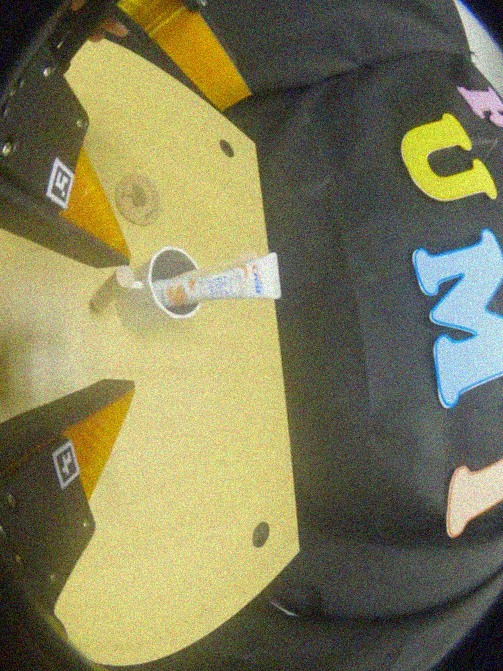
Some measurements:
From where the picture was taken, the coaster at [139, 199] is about 13.3 inches away.
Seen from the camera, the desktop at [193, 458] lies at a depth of 13.9 inches.
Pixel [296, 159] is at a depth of 29.2 inches.
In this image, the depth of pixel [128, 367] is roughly 11.7 inches.
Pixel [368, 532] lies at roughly 17.8 inches from the camera.
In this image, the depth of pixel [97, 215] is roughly 3.8 inches.
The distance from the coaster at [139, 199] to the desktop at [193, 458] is 15.1 inches.
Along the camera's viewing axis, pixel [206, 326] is 17.0 inches out.
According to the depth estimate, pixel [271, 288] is 11.0 inches from the camera.
